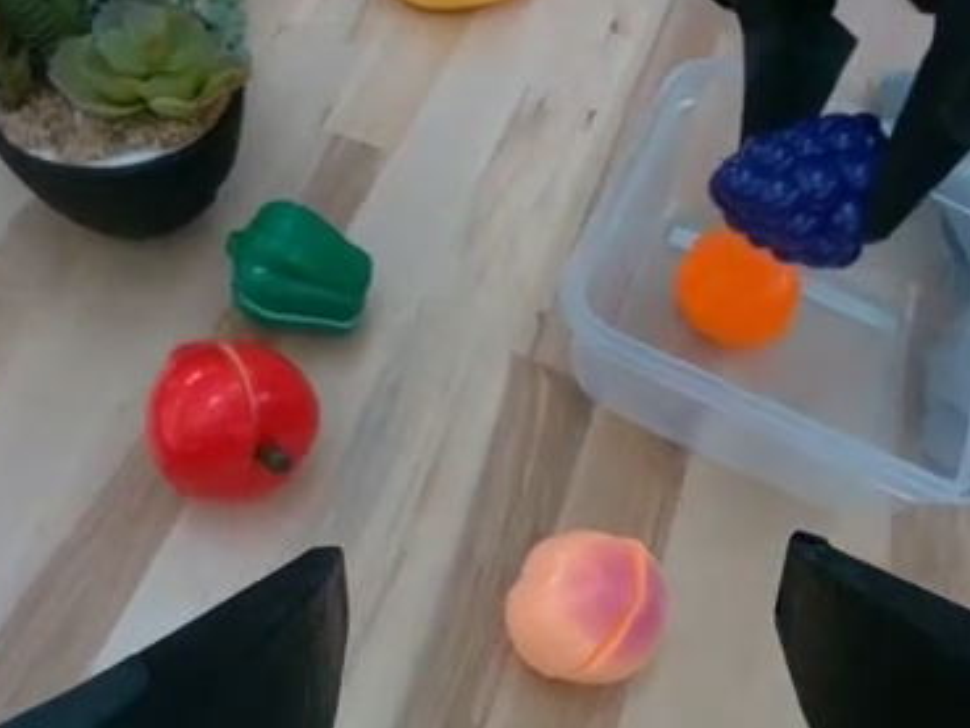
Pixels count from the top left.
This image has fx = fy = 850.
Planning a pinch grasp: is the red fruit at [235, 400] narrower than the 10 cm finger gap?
Yes

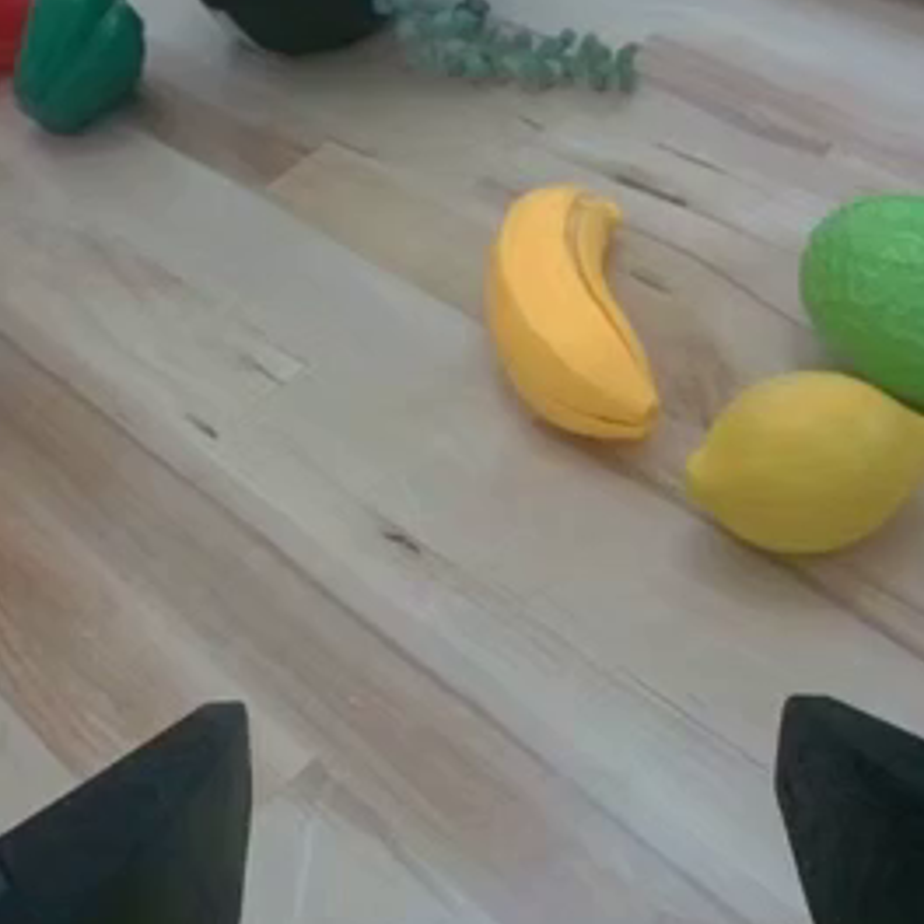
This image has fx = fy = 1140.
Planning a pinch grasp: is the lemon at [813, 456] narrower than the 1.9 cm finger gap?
No

